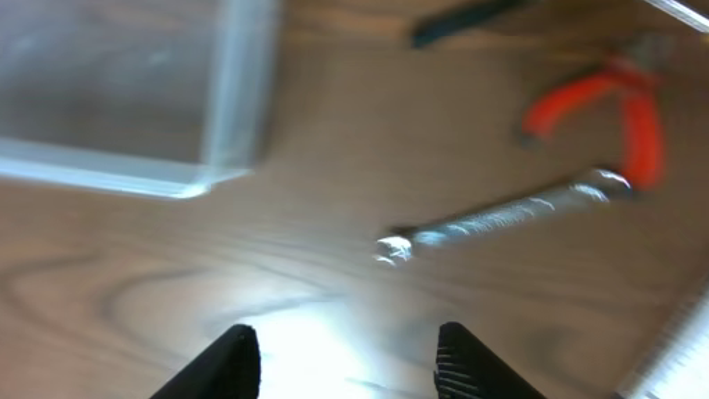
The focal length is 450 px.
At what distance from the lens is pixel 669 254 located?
301 mm

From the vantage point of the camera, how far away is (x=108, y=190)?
1.143 feet

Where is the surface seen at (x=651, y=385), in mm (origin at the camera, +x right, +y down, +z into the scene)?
(188, 118, 290)

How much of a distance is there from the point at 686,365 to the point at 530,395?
0.298 m

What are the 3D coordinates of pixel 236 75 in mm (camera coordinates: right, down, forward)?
(-88, -92, 330)

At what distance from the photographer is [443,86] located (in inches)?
12.30

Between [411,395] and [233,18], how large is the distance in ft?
1.001

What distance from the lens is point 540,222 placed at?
310 mm

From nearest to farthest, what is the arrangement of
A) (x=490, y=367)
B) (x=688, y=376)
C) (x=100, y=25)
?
(x=490, y=367) → (x=688, y=376) → (x=100, y=25)

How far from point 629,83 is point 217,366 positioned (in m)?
0.320

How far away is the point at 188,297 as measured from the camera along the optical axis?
0.345m

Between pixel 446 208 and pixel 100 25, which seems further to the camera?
pixel 100 25

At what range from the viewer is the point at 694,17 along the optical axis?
290 millimetres

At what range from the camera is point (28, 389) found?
36.9 centimetres

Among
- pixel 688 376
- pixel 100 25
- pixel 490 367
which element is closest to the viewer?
pixel 490 367

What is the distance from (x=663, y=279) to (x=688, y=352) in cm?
4.6

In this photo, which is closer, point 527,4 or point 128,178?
point 527,4

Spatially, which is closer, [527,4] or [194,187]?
[527,4]

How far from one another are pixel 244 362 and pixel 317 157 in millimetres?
250

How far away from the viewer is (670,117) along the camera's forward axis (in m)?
0.296

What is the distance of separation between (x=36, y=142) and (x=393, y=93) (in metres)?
0.289

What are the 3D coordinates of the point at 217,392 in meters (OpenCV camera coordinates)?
(-0.021, 0.030, 0.068)

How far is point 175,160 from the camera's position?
34.0 cm
